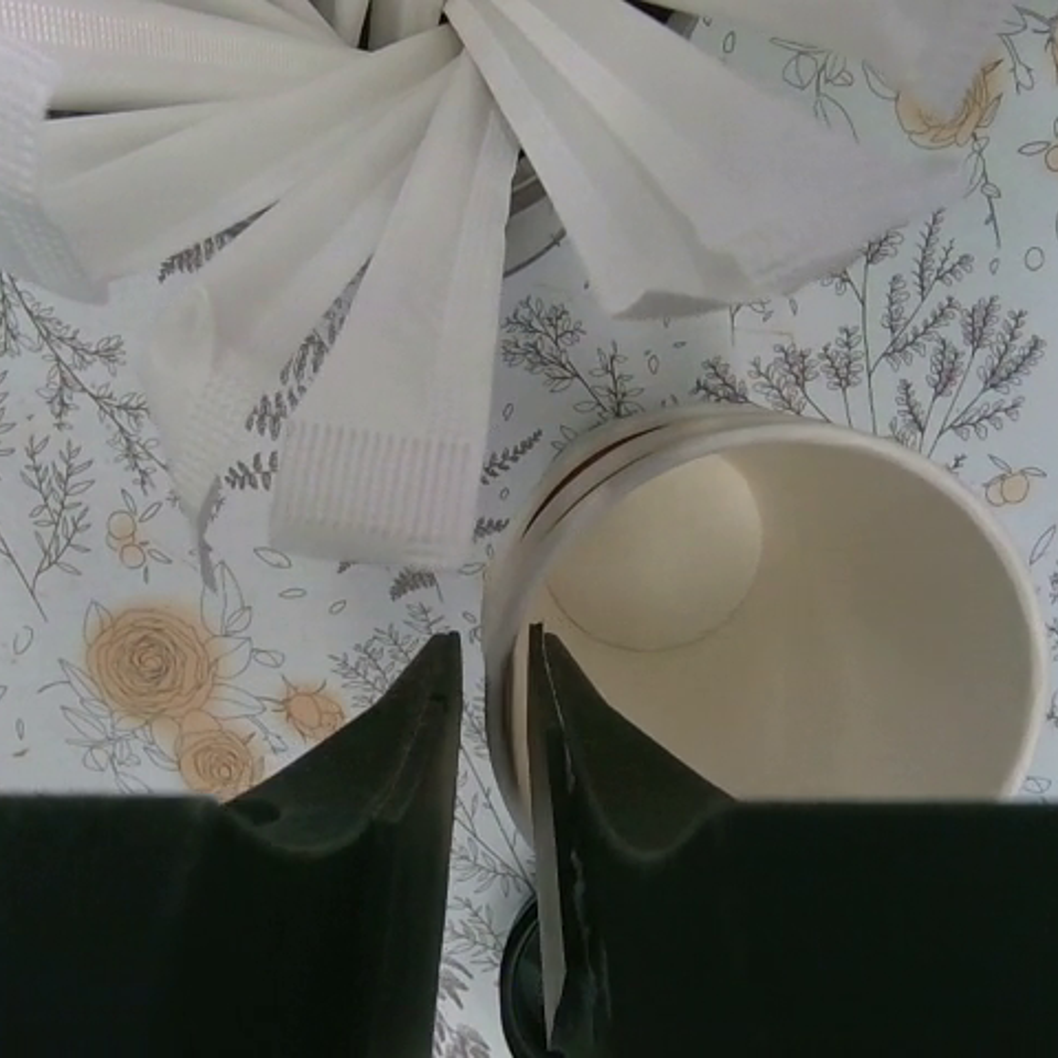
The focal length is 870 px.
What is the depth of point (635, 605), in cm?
24.3
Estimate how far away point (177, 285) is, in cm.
25.9
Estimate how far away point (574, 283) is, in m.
0.258
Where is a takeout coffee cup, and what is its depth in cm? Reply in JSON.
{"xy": [772, 585], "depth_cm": 22.7}
